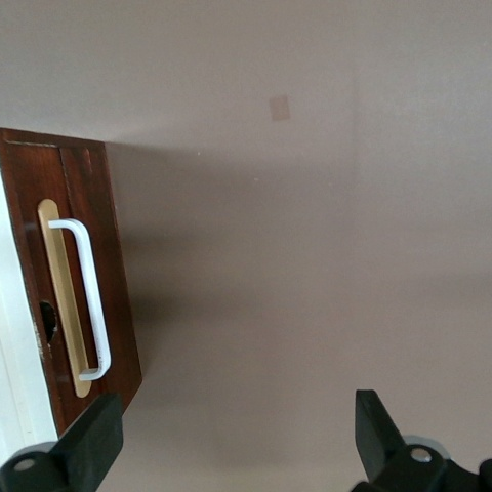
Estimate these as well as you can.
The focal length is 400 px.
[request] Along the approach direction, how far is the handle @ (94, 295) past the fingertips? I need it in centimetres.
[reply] 23.9 cm.
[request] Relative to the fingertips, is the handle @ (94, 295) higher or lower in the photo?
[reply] Higher.
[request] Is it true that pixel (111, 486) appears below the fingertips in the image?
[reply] Yes.
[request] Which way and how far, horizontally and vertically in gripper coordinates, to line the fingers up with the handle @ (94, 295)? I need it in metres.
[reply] 0.160 m left, then 0.033 m down.
